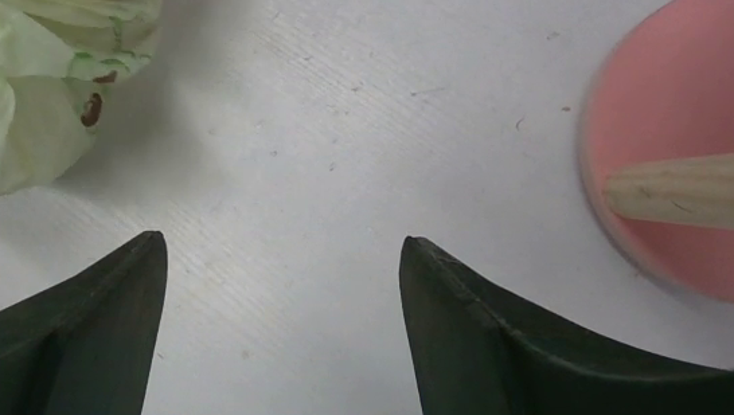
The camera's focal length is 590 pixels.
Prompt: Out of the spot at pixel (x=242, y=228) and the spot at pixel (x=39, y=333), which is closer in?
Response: The spot at pixel (x=39, y=333)

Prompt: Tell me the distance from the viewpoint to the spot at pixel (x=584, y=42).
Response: Approx. 368 millimetres

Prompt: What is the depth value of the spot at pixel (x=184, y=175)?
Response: Approx. 371 millimetres

